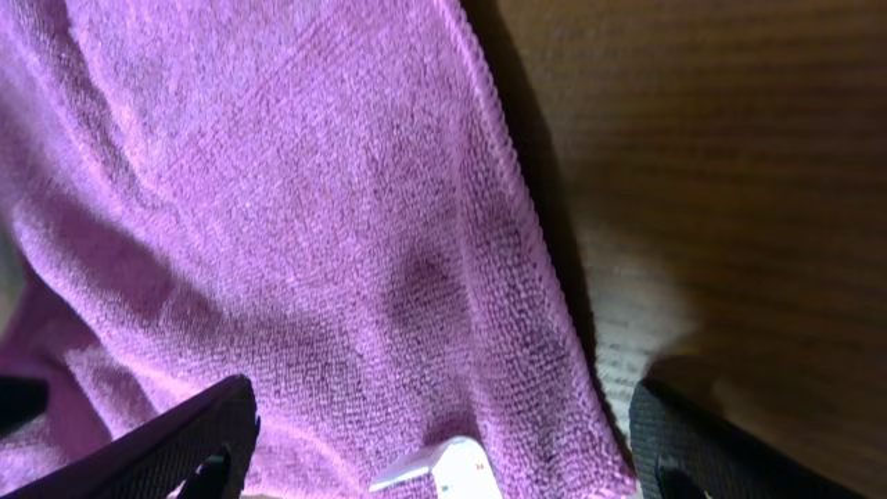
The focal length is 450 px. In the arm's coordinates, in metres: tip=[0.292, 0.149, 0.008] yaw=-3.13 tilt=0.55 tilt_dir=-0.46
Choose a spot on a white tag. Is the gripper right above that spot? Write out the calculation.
White tag: pixel (453, 459)
Where the gripper would land: (469, 382)
Gap right in the picture ≈ -0.003 m
Gap up in the picture ≈ -0.022 m
Picture right, in the arm's axes = (cos(yaw), sin(yaw)) = (cos(-3.13), sin(-3.13)) = (-1.000, -0.012)
Picture up, in the arm's axes = (-sin(yaw), cos(yaw)) = (0.012, -1.000)
Move = gap right × picture right + gap up × picture up = -0.003 × (-1.000, -0.012) + (-0.022) × (0.012, -1.000) = (0.003, 0.022) m
New position = tip + move = (0.292, 0.149) + (0.003, 0.022) = (0.295, 0.171) m
Distance to move = √(0.003² + 0.022²) = 0.022 m
Lined up (within 0.02 m)? 0.022 ≥ 0.02, so no
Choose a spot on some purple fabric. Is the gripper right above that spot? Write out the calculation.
Purple fabric: pixel (266, 207)
Where the gripper would land: (469, 382)
Gap right in the picture ≈ -0.072 m
Gap up in the picture ≈ 0.038 m
Picture right, in the arm's axes = (cos(yaw), sin(yaw)) = (cos(-3.13), sin(-3.13)) = (-1.000, -0.012)
Picture up, in the arm's axes = (-sin(yaw), cos(yaw)) = (0.012, -1.000)
Move = gap right × picture right + gap up × picture up = -0.072 × (-1.000, -0.012) + 0.038 × (0.012, -1.000) = (0.072, -0.037) m
New position = tip + move = (0.292, 0.149) + (0.072, -0.037) = (0.364, 0.112) m
Distance to move = √(0.072² + (-0.037)²) = 0.081 m
Lined up (within 0.02 m)? 0.081 ≥ 0.02, so no
